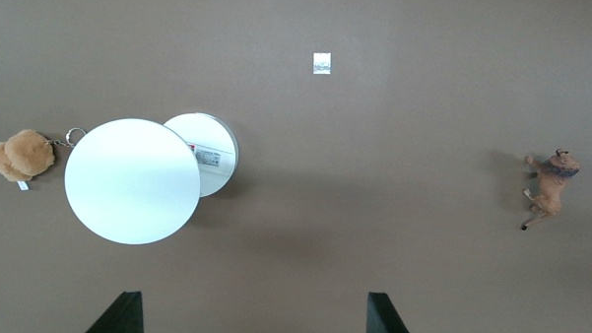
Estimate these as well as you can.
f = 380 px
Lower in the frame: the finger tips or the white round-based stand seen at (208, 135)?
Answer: the finger tips
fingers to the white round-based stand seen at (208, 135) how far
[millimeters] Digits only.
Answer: 380
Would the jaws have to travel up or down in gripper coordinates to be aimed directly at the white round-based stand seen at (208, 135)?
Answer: up
